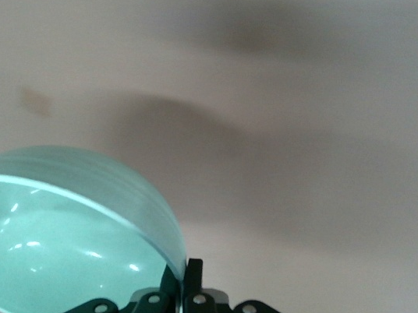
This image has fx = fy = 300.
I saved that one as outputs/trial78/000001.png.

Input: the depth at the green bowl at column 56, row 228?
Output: Approximately 186 mm.
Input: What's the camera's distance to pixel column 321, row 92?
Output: Approximately 232 mm.
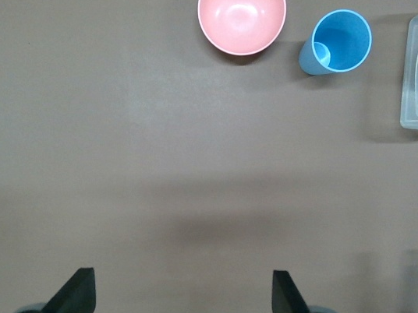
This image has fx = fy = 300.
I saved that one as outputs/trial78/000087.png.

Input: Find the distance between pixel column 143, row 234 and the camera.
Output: Approximately 553 mm.
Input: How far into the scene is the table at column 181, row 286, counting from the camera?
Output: Approximately 563 mm.
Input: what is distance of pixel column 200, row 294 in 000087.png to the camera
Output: Approximately 565 mm.
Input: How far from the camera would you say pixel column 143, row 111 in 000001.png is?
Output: Approximately 266 mm.
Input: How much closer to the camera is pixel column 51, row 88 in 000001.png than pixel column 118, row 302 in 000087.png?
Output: 295 mm.
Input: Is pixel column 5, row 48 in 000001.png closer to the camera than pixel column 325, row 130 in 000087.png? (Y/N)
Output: Y.
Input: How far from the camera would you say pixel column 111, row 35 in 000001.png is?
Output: Approximately 237 mm.
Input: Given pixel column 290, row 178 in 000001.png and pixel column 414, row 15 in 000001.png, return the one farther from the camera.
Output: Pixel column 290, row 178 in 000001.png.
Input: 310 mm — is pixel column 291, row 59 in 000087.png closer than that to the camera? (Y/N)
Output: N.
